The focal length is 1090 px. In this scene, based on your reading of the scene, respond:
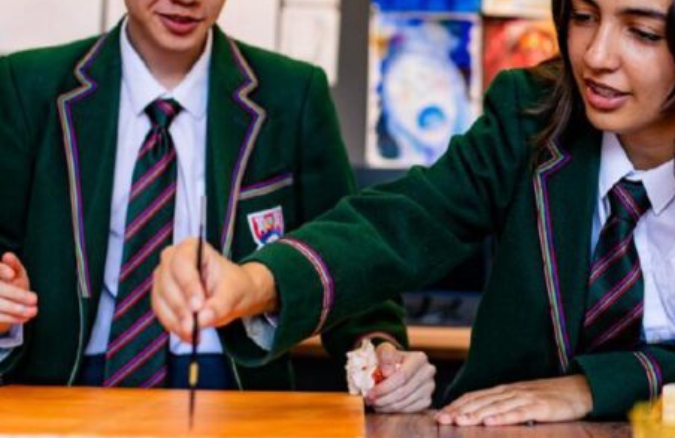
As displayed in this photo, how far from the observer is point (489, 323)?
5.03 feet

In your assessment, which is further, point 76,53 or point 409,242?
point 76,53

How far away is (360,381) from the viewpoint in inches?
51.2

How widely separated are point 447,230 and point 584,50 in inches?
12.3

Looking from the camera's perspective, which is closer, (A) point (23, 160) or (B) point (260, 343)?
(B) point (260, 343)

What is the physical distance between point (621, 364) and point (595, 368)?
38 millimetres

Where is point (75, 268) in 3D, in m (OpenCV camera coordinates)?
(-0.38, 0.07, 1.63)

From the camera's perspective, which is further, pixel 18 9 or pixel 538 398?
pixel 18 9

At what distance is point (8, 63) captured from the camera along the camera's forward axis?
5.70ft

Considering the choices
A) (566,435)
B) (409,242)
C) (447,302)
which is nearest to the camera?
(566,435)

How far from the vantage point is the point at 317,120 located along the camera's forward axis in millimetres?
1768

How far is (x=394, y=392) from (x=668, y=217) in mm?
480

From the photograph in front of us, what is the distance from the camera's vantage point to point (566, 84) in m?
1.52

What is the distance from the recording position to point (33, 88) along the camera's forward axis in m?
1.71

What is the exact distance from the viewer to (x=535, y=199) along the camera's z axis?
4.90ft

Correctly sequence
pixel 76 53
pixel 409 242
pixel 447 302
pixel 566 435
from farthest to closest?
pixel 447 302
pixel 76 53
pixel 409 242
pixel 566 435

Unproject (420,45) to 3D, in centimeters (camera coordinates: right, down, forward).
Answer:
(26, -55, 345)

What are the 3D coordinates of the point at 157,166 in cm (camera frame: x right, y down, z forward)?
(-26, -8, 164)

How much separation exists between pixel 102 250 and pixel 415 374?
55cm

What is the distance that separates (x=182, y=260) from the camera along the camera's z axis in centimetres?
106

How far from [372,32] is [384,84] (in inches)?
6.8

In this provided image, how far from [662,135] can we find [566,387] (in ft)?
1.56

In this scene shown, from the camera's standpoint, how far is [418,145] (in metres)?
3.44
